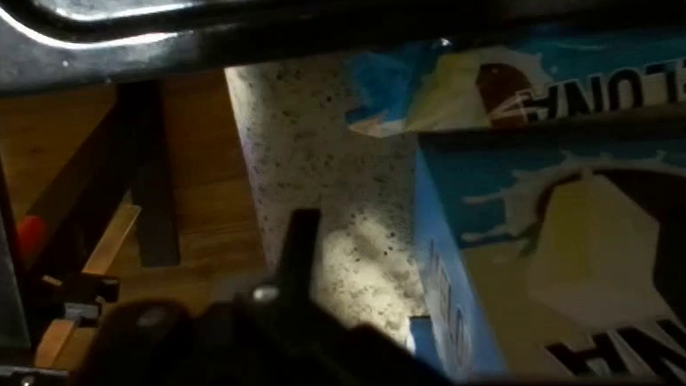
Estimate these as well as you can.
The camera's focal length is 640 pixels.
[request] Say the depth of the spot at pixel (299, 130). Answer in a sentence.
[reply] As far as I can tell, the spot at pixel (299, 130) is 0.303 meters from the camera.
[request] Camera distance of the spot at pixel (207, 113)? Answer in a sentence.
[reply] The camera depth at the spot at pixel (207, 113) is 1.237 meters.
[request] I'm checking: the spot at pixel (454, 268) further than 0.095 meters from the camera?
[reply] Yes
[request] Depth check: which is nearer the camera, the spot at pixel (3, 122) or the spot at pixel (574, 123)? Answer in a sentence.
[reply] From the camera's viewpoint, the closer of the spot at pixel (3, 122) and the spot at pixel (574, 123) is the spot at pixel (574, 123).
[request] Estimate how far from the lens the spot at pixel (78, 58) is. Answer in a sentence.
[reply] The distance between the lens and the spot at pixel (78, 58) is 0.231 meters.
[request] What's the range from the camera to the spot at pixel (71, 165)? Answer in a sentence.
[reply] The camera is separated from the spot at pixel (71, 165) by 0.858 meters.
